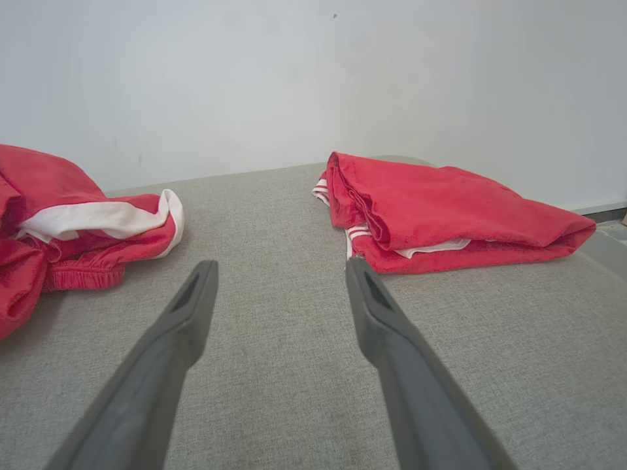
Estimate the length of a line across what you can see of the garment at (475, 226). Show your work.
Real size: about 22.6 cm
Edges: (330, 209), (584, 240)
Size in pixels = sqrt((584 - 330)^2 + (240 - 209)^2) = 256 px
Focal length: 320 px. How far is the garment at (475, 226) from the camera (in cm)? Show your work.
Distance from the camera = focal length * real size / size in pixels = 320 * 22.6 / 256 = 28.2 cm
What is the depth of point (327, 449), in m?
0.164
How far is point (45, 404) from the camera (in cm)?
18.4
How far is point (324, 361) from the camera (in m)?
0.202
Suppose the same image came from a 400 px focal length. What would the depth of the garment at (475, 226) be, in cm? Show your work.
Distance from the camera = focal length * real size / size in pixels = 400 * 22.6 / 256 = 35.3 cm
